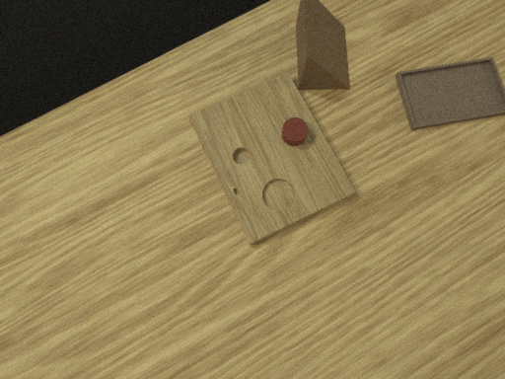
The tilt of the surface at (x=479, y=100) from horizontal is 0 degrees.
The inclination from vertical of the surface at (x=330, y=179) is 90 degrees.
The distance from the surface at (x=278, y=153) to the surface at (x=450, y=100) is 269 mm.
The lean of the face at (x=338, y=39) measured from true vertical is 41 degrees.
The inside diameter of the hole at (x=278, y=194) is 44 mm.
